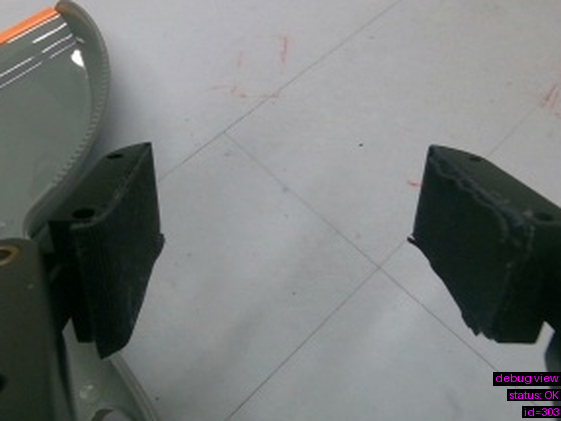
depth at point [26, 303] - 6 cm
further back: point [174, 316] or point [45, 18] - Point [45, 18]
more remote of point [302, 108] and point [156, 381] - Point [302, 108]
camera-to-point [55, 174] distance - 19 cm
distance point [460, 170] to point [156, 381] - 12 cm
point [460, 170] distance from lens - 9 cm
